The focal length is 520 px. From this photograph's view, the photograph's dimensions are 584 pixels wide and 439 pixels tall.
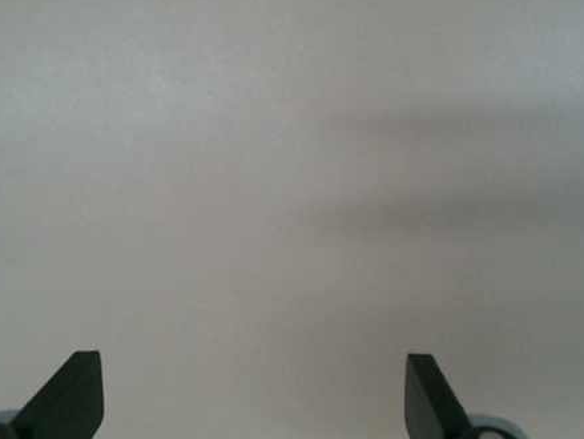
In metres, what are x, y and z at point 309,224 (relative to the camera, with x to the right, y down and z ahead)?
(0.018, 0.004, 0.556)

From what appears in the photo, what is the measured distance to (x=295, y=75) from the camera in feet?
1.71

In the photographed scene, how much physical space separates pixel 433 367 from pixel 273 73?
43.7 centimetres

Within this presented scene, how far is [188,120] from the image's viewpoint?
0.54m

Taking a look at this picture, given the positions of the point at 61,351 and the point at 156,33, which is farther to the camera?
the point at 61,351

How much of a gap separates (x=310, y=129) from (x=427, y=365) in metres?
0.42

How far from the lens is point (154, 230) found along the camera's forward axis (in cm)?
56.5

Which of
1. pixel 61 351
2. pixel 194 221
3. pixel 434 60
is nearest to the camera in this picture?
pixel 434 60

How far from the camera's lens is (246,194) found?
0.55m

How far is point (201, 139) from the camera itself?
0.54 metres

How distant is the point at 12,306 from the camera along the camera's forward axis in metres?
0.59

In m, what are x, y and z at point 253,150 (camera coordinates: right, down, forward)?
(-0.041, -0.072, 0.540)

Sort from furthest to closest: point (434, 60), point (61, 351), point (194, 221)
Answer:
point (61, 351) → point (194, 221) → point (434, 60)

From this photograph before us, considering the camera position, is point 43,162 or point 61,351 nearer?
point 43,162

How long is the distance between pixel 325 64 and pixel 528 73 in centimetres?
20.5

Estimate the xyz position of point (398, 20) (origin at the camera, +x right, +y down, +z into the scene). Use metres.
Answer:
(0.106, -0.199, 0.507)

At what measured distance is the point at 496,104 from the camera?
20.44 inches

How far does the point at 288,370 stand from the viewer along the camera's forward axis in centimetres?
59.6

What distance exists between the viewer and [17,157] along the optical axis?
551mm

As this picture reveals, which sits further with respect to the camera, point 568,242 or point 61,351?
point 61,351

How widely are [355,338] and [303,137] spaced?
231 mm

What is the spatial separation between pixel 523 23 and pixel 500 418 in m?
0.45

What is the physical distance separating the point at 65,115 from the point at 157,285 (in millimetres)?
209
